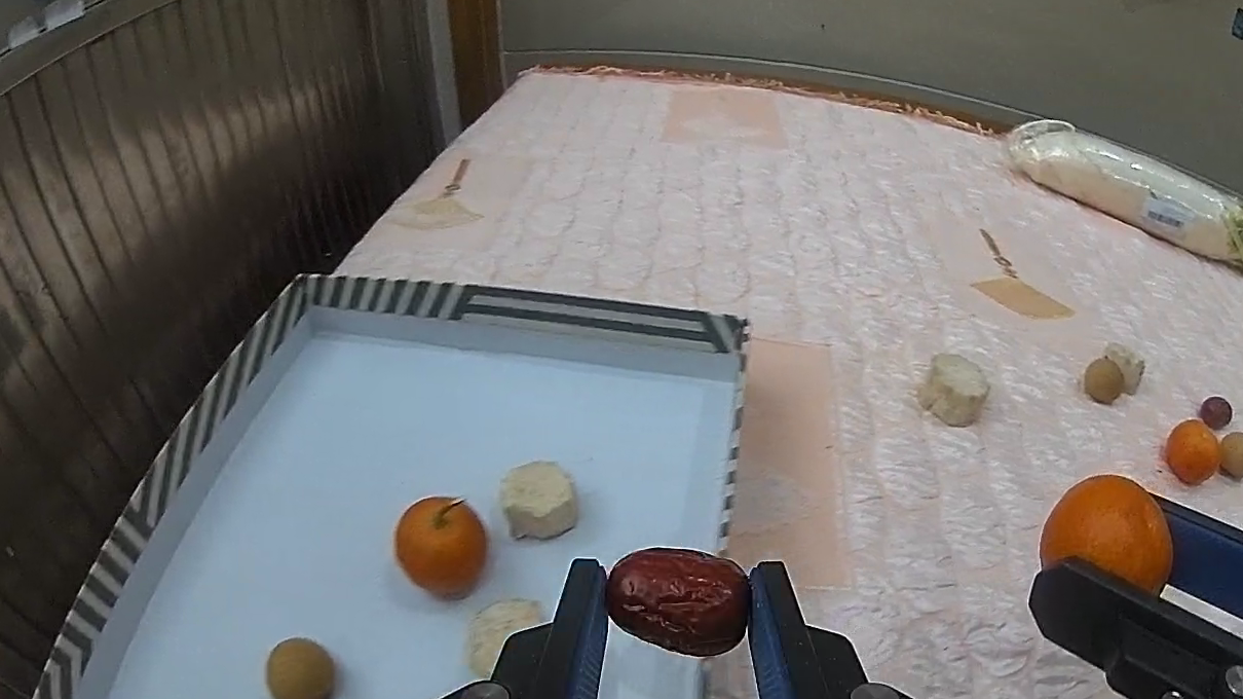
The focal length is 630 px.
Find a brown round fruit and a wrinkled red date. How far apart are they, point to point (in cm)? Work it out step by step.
Brown round fruit: pixel (300, 673), depth: about 16.2 cm
Wrinkled red date: pixel (675, 601), depth: about 11.2 cm
Offset across the image: about 12.4 cm
Depth offset = 16.2 - 11.2 = 5.0 cm
Total distance = sqrt(offset across the image^2 + depth offset^2) = sqrt(12.4^2 + 5.0^2) = 13.4 cm
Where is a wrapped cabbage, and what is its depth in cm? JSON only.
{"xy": [1145, 193], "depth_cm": 42.0}
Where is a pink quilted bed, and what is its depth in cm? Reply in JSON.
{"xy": [889, 255], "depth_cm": 37.0}
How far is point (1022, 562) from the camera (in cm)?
22.6
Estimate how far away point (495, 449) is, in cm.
25.0
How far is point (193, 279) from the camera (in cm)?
35.4
